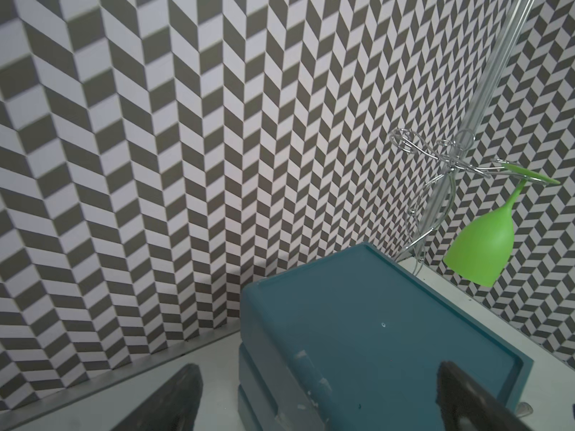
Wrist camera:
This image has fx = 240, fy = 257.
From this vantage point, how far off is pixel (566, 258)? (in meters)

0.52 m

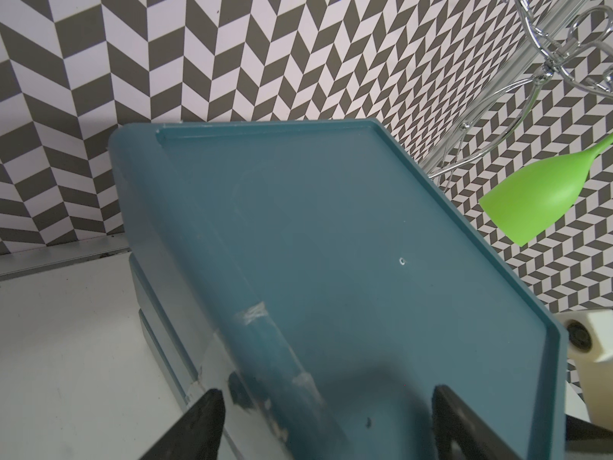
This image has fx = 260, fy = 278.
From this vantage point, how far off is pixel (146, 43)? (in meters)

0.21 m

